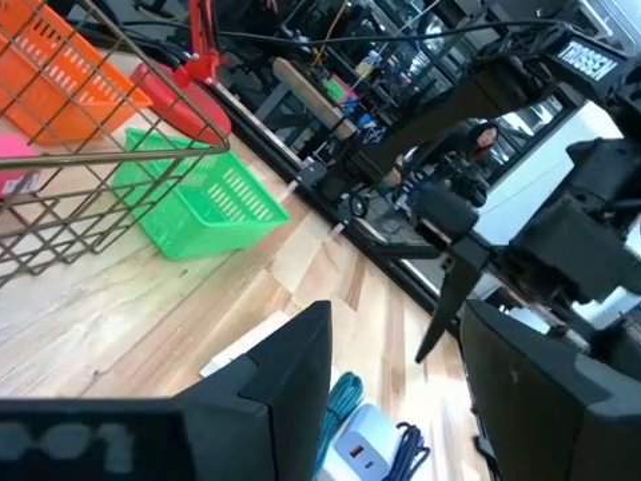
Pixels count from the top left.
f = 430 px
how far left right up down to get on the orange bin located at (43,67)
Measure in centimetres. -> left by 24.7, up by 7.1
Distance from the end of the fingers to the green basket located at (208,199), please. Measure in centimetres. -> 42.4
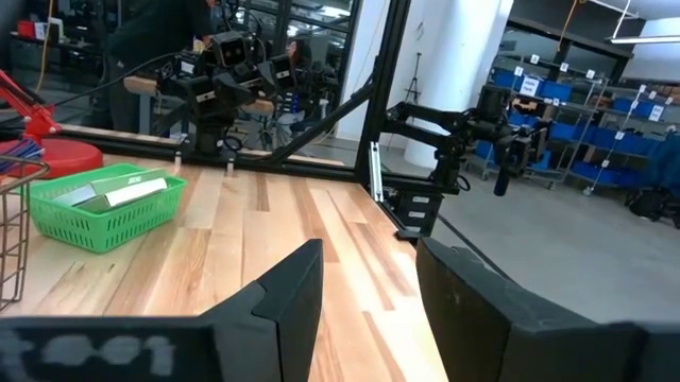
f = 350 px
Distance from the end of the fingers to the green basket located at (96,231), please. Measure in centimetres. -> 37.8
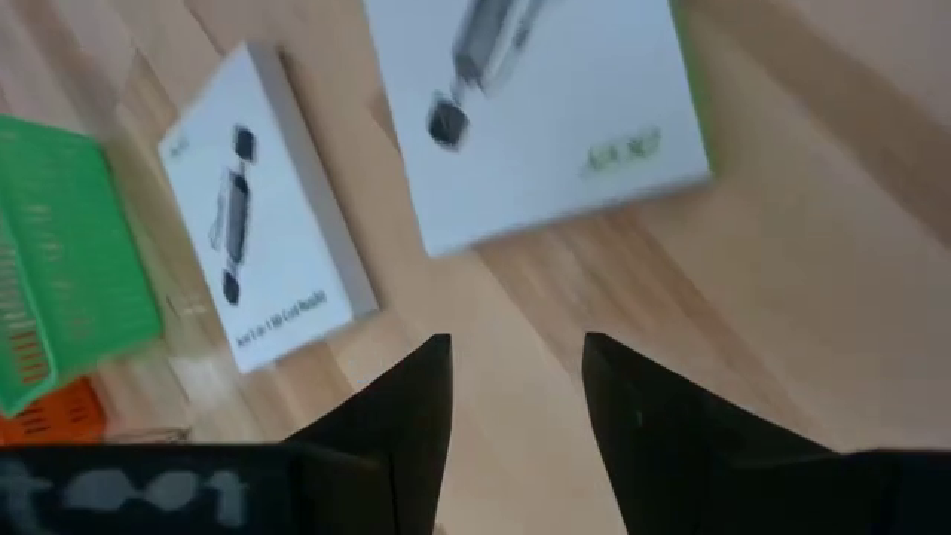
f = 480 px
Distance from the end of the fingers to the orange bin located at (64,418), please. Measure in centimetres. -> 38.3
